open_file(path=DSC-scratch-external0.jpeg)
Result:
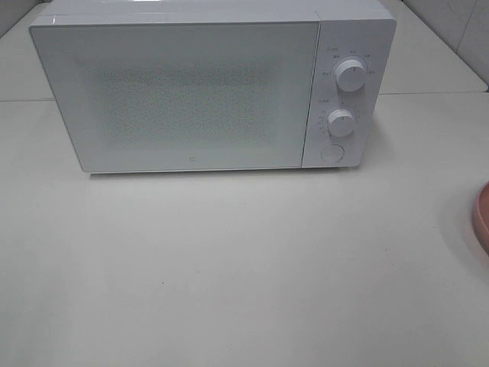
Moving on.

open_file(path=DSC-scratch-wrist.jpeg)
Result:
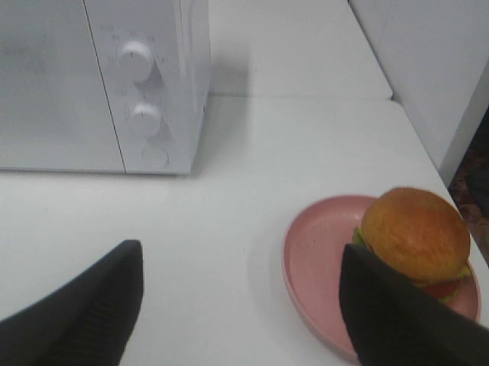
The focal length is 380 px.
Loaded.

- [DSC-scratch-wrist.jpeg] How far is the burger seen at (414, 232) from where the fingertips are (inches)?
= 9.9
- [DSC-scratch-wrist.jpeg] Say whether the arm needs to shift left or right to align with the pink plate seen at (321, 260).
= right
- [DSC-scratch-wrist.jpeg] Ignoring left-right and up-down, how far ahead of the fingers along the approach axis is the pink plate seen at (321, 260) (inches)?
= 10.5
